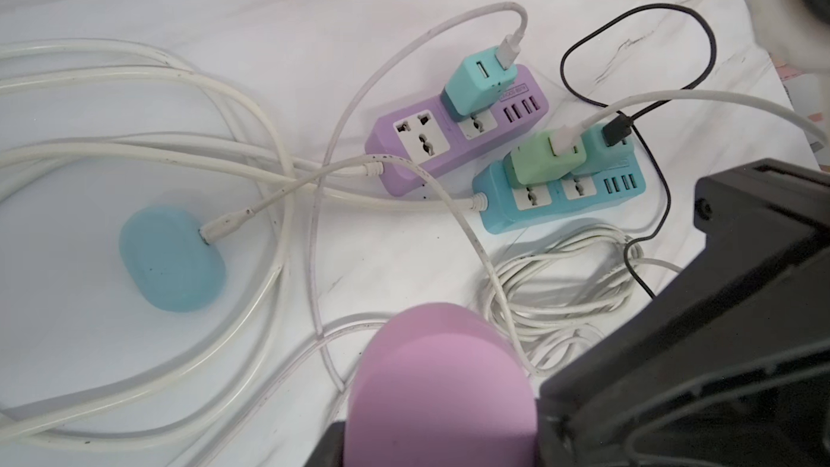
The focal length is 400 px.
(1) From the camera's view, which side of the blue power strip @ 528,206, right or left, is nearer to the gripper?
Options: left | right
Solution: left
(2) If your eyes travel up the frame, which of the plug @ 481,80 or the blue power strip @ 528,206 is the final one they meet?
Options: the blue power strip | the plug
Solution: the plug
